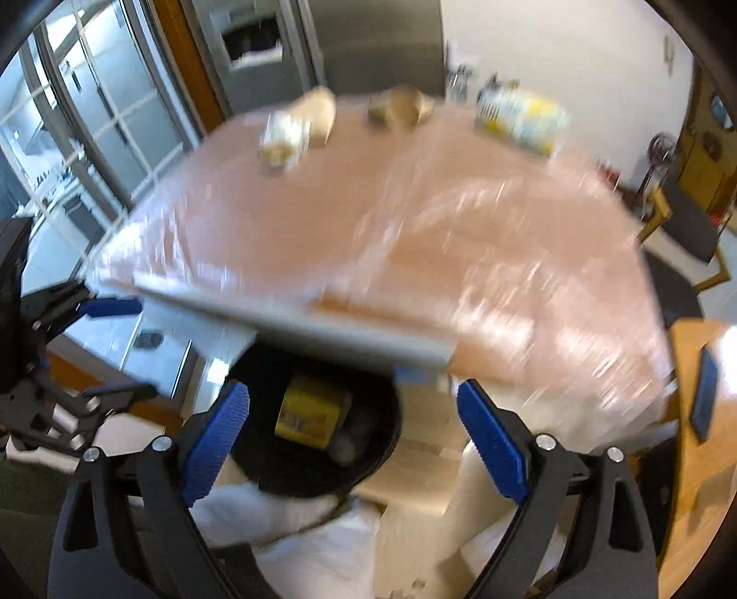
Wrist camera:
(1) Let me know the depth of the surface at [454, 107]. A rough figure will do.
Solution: About 37 centimetres from the camera.
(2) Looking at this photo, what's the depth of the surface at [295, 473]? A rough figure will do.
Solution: 31 centimetres, roughly.
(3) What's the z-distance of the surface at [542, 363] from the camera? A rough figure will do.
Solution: 15 centimetres, roughly.
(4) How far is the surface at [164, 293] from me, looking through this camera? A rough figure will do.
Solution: The surface at [164, 293] sits about 21 centimetres away.
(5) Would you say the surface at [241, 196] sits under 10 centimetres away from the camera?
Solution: nope
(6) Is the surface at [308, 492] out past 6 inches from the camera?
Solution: yep
